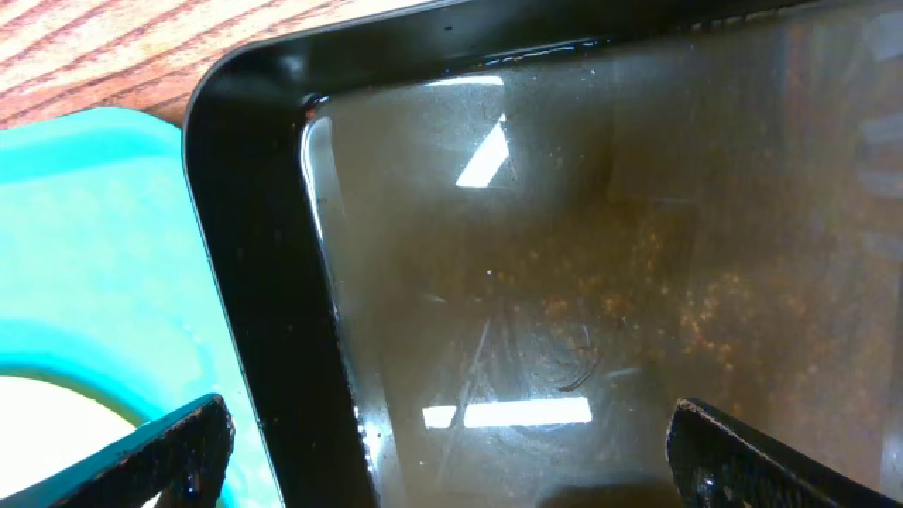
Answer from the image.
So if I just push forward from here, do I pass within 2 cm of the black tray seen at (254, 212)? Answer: no
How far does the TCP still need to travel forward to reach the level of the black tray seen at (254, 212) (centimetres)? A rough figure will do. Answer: Roughly 5 cm.
